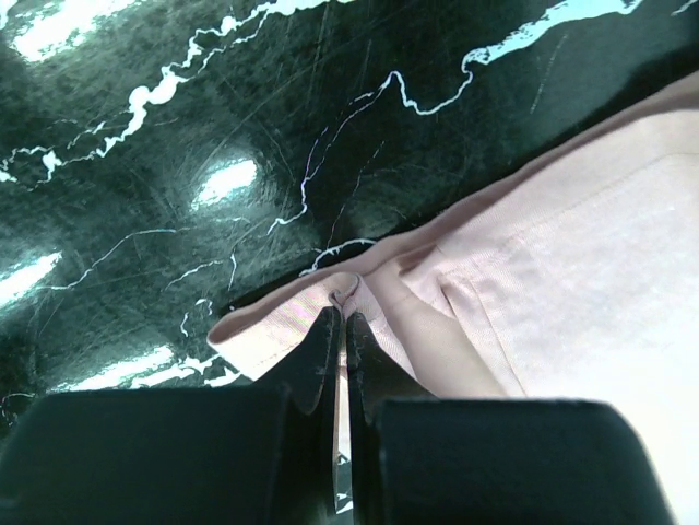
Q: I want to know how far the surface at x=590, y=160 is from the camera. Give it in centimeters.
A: Approximately 14.5 cm
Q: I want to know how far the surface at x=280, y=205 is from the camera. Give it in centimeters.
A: Approximately 14.9 cm
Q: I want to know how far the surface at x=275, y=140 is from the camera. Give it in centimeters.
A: Approximately 13.6 cm
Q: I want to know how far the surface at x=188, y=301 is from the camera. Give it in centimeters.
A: Approximately 17.0 cm
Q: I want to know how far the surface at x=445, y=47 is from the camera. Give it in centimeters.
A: Approximately 12.5 cm
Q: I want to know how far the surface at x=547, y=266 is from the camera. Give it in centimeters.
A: Approximately 16.8 cm
